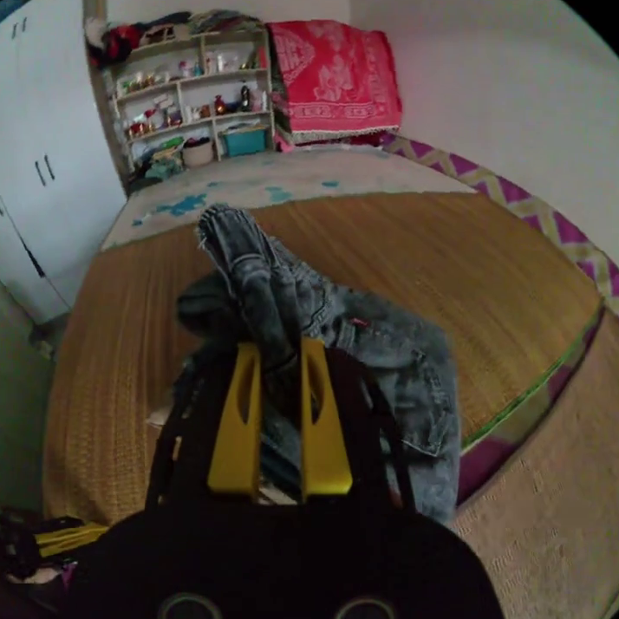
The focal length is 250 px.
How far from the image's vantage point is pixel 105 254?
784 mm

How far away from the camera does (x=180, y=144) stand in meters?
1.609

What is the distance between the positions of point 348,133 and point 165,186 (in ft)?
4.520

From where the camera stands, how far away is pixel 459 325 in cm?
54.1

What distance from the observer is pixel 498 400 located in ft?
1.332

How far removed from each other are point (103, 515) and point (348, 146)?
2386mm

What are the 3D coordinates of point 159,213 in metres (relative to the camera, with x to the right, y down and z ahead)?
(-0.696, -0.479, 1.016)

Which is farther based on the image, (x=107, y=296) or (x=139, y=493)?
(x=107, y=296)

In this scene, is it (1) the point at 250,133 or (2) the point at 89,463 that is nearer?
(2) the point at 89,463

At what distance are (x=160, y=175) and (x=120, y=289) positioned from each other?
1349 mm

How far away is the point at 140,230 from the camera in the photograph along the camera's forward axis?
0.902 metres

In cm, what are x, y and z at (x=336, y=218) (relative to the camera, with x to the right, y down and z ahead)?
(10.1, -33.4, 88.2)

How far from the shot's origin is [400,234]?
818mm

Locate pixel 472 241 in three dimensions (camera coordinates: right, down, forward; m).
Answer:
(0.622, -0.277, 0.834)

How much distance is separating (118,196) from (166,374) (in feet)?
4.686

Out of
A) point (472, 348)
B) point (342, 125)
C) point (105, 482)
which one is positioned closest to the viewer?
point (105, 482)

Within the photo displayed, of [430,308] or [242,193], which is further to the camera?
[242,193]

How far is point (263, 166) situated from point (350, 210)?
861mm

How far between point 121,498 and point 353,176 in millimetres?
1548

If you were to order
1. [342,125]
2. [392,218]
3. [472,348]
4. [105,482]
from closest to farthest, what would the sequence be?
1. [105,482]
2. [472,348]
3. [392,218]
4. [342,125]

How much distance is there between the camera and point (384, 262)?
69.5 centimetres

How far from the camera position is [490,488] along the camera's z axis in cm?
29.5

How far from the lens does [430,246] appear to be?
2.545 ft
